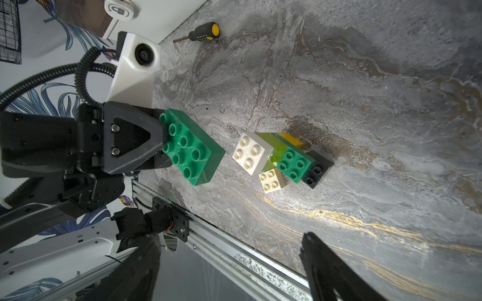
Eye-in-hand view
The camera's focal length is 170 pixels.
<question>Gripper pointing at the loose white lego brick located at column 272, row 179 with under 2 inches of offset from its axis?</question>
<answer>No.</answer>
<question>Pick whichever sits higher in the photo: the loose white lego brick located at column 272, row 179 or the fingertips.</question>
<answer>The loose white lego brick located at column 272, row 179.</answer>
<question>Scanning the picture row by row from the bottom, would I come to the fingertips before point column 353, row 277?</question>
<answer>No.</answer>
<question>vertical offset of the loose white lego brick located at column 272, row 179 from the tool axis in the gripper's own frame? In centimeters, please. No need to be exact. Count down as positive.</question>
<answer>7</answer>
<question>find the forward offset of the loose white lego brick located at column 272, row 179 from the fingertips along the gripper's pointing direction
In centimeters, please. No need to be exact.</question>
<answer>16</answer>
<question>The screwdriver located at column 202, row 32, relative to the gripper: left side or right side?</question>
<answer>left</answer>
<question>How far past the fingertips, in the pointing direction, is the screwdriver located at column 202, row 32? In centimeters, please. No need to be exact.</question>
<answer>34</answer>
